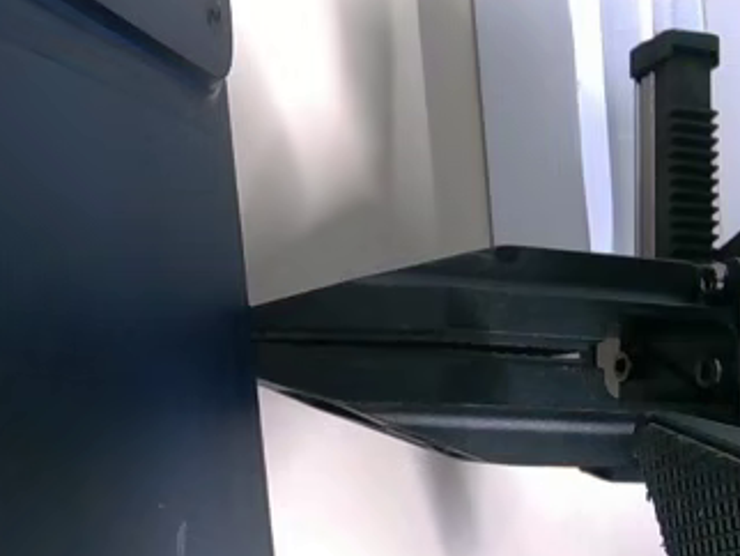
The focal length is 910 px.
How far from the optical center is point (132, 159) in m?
0.087

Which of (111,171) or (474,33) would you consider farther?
(474,33)

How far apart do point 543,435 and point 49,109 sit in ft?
0.285

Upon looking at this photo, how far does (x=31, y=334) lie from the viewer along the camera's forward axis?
0.211 ft

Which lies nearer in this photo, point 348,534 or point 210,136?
point 210,136

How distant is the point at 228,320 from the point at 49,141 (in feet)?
0.134

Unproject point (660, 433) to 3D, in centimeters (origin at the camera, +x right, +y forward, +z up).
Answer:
(3.1, 10.1, -1.7)

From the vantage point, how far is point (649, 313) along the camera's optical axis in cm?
13.5

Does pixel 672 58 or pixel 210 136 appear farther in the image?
pixel 672 58

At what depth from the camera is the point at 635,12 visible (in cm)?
25.0

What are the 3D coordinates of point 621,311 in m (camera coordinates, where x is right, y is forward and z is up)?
(0.035, 0.134, -0.005)

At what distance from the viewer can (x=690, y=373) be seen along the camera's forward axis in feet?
0.447

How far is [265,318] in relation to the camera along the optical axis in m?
0.125

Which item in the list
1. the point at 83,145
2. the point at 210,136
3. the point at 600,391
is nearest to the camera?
the point at 83,145

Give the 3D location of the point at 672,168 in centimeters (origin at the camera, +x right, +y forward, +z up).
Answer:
(5.2, 16.8, 1.9)

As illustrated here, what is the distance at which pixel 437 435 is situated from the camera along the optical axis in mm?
129

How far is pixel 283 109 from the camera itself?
0.142 meters

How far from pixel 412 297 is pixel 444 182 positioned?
0.060 metres

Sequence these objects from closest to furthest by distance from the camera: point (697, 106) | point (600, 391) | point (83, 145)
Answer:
point (83, 145) < point (600, 391) < point (697, 106)

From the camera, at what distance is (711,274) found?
138 millimetres

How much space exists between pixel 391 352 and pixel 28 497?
71 millimetres

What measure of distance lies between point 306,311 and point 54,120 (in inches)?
2.31

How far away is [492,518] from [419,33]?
0.099 meters
